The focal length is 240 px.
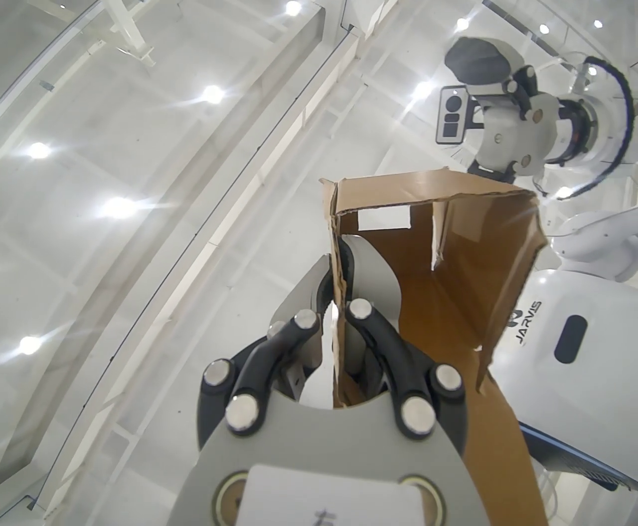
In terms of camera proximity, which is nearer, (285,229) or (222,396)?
(222,396)

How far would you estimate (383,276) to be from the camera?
99 mm

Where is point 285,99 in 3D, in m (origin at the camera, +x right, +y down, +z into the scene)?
(-0.770, -2.549, 3.988)

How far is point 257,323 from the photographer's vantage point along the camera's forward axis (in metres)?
4.189

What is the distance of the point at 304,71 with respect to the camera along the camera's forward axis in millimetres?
3994

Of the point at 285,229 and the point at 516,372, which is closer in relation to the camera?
the point at 516,372

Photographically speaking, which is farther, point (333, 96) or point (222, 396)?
point (333, 96)

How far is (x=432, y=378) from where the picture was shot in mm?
68

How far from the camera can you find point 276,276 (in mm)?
4187

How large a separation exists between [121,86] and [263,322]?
14.442ft

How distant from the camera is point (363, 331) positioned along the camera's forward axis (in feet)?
0.265

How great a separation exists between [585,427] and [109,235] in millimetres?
4829

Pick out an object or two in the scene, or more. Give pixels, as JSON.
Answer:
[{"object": "carton", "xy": [473, 240]}]

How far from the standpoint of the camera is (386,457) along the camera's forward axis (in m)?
0.050

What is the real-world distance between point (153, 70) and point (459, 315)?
5.127 m

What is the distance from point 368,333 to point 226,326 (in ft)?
15.715

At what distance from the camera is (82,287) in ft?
10.605

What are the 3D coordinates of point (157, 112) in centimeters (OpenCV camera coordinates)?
(-273.1, -213.8, 350.0)
